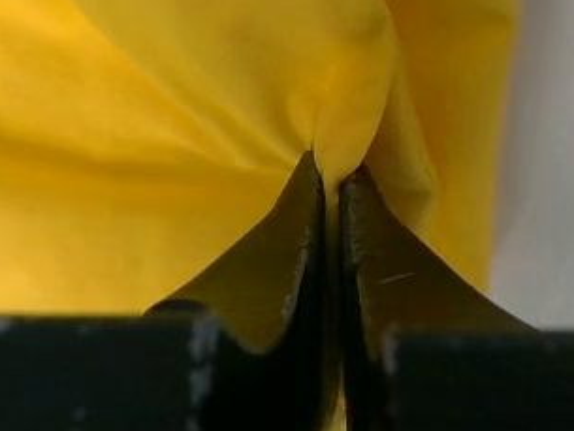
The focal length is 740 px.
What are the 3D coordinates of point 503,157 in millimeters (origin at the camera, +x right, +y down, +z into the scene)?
(46, -13, 155)

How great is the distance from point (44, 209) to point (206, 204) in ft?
0.142

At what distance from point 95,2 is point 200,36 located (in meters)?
0.025

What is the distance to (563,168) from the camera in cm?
15.5

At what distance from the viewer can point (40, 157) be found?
0.181m

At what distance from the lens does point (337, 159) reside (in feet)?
0.447

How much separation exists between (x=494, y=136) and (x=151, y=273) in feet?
0.277

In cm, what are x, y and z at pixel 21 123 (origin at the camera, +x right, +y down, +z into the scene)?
(-6.4, -2.2, 17.9)

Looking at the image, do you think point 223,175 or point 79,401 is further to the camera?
point 223,175

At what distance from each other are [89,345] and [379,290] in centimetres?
5.2

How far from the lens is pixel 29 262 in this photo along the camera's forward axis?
7.47 inches

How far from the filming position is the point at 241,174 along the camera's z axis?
6.46 inches

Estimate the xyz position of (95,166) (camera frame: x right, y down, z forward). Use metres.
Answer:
(-0.046, -0.012, 0.177)

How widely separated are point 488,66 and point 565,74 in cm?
1.7

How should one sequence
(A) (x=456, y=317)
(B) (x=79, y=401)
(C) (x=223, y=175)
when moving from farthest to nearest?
1. (C) (x=223, y=175)
2. (A) (x=456, y=317)
3. (B) (x=79, y=401)

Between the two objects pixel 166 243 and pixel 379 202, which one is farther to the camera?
pixel 166 243

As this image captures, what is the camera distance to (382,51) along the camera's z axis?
0.454 feet

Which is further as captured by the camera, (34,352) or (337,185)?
(337,185)

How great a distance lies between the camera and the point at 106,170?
0.578 ft

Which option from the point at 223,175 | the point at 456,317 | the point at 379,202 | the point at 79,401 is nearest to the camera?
the point at 79,401

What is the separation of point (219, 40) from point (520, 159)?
0.069 meters

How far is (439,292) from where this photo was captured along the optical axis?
84 mm

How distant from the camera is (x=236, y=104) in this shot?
0.152 metres
